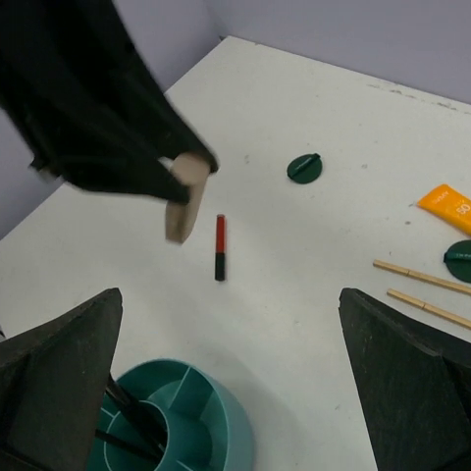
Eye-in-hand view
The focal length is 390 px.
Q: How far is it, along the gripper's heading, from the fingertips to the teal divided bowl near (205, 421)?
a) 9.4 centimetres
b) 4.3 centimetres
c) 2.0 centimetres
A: b) 4.3 centimetres
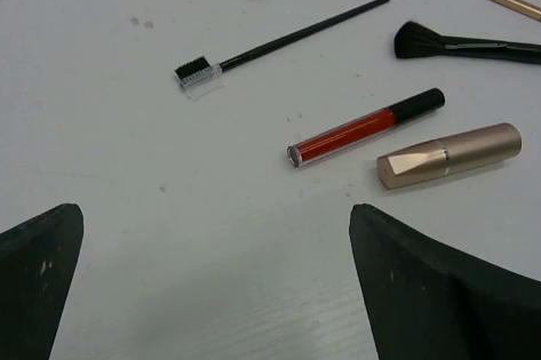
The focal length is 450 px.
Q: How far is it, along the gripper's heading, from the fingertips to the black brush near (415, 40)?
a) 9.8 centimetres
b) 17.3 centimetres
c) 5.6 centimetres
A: b) 17.3 centimetres
